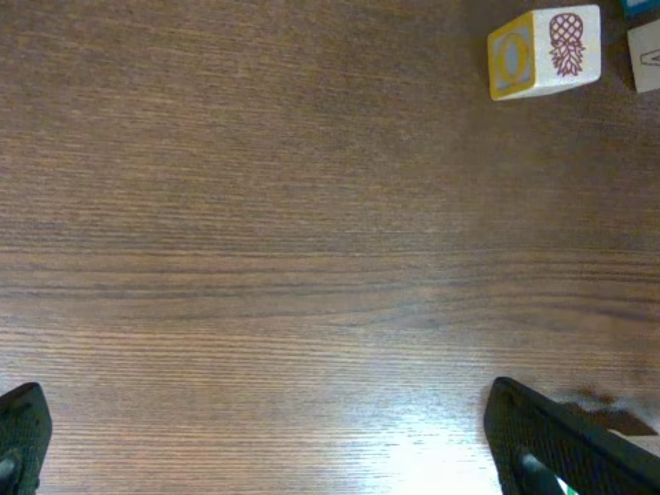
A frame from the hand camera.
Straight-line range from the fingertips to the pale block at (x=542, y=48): 17.9 cm.
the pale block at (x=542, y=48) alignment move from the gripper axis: 11.0 cm to the right, 6.6 cm up.
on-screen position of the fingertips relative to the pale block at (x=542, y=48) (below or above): Below.
